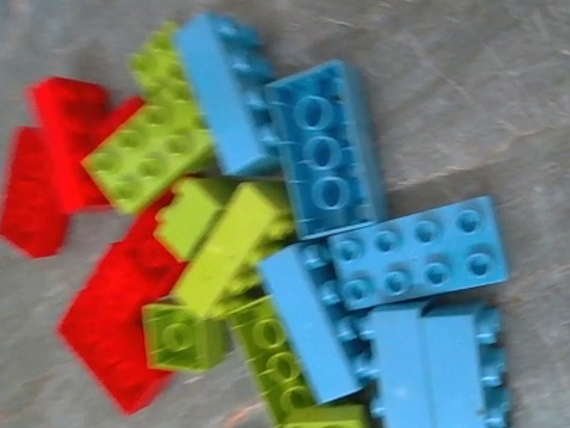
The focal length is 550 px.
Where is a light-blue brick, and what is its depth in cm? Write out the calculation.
Pixel: (229, 72)
Edge pixels: (206, 13), (267, 171)
Size in pixels = √((267 − 206)² + (171 − 13)²) = 169 px
True size ≈ 6.7 cm
Depth = focal length × true size ÷ size in pixels = 550 × 6.7 ÷ 169 = 21.8 cm
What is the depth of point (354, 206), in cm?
22.1
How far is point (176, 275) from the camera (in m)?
0.264
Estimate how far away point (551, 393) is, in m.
0.215
